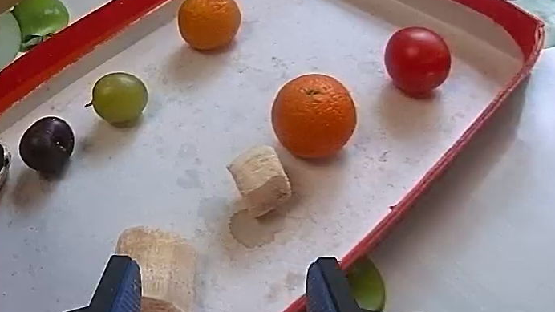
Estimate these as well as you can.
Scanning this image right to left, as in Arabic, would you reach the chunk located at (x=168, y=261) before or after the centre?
after
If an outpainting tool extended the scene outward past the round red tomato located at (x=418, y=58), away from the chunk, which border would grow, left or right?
right
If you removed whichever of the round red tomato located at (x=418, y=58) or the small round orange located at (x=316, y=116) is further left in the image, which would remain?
the round red tomato
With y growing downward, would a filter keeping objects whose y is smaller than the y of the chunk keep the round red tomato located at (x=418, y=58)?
yes
